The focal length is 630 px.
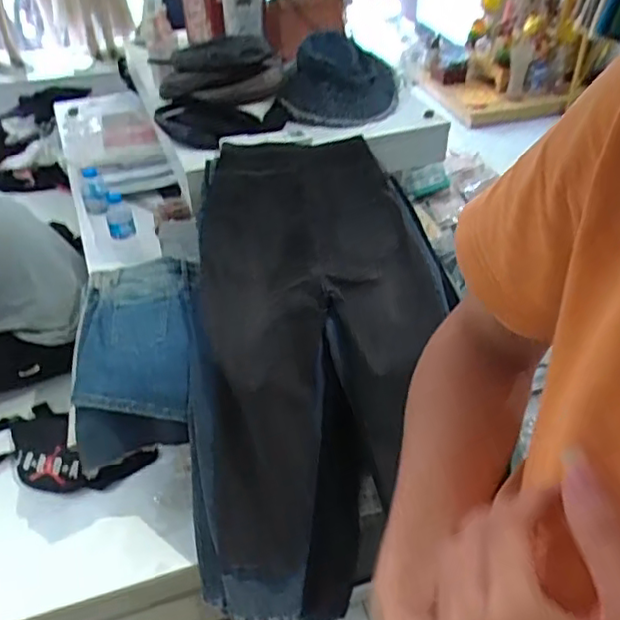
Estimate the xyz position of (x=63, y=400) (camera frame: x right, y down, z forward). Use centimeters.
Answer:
(-61.1, 22.3, 155.9)

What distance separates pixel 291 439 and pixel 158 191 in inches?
31.12

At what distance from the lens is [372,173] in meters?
1.25

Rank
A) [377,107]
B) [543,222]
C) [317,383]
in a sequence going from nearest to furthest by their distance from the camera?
1. [543,222]
2. [317,383]
3. [377,107]

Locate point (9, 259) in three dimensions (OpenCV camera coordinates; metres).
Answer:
(-0.670, -0.112, 1.405)

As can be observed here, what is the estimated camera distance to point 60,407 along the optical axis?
1564mm

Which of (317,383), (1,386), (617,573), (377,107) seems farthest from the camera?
(1,386)

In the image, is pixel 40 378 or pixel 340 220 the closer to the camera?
pixel 340 220

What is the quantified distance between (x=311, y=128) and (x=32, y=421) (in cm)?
93.4

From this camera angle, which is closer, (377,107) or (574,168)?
(574,168)

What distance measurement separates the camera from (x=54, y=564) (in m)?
1.23

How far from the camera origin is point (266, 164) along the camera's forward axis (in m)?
1.18

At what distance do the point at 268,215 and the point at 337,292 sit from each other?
0.22m

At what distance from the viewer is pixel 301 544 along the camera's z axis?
1207 millimetres

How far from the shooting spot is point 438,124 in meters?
1.33

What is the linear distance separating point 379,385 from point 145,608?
794 millimetres

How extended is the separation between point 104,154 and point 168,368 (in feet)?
2.32

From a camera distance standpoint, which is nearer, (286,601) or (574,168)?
(574,168)

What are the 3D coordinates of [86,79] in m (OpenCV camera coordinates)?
(-0.915, -0.943, 2.575)

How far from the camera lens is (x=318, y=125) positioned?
129.6cm

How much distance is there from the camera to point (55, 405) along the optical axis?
61.23 inches

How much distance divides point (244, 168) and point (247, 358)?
0.35 meters

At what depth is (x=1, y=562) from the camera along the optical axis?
1.24 metres
